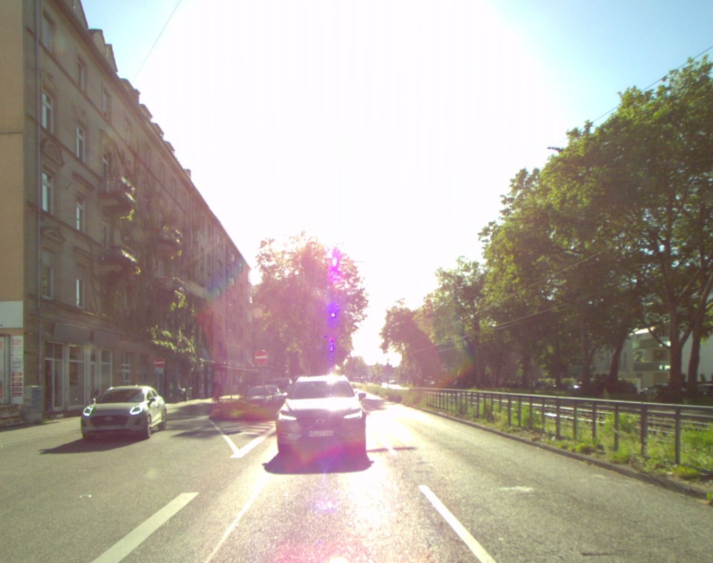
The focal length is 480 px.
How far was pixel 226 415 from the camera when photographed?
1964 centimetres

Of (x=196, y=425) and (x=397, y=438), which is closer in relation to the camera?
(x=397, y=438)

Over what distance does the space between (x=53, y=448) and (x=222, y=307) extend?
38985 millimetres

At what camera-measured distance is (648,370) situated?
63.8 metres

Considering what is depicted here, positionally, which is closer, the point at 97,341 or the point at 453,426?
the point at 453,426

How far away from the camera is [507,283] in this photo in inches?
1574

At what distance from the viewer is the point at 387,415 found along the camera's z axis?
2070 centimetres

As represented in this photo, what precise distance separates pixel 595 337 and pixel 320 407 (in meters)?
38.0

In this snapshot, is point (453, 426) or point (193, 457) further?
point (453, 426)

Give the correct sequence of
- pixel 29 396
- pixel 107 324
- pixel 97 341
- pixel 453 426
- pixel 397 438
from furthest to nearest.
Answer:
1. pixel 107 324
2. pixel 97 341
3. pixel 29 396
4. pixel 453 426
5. pixel 397 438

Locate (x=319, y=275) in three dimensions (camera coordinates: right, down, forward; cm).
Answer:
(-431, -46, 5576)

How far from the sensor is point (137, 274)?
85.1 ft

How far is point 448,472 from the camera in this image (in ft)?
26.3

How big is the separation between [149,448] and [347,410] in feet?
18.3

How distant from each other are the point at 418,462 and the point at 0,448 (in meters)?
11.3

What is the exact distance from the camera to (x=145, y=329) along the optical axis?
29031mm

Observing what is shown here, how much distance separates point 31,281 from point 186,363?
20370mm

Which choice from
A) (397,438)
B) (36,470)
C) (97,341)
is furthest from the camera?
(97,341)

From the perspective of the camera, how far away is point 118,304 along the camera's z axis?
25883 mm

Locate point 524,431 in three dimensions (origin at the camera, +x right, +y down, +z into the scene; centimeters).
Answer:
(422, 376, 1183)

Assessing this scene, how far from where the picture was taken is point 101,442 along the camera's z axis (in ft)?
43.2

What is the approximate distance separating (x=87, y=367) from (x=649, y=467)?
23.1 meters

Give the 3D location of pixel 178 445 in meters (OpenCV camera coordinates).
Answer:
(-4.89, 4.41, 12.33)
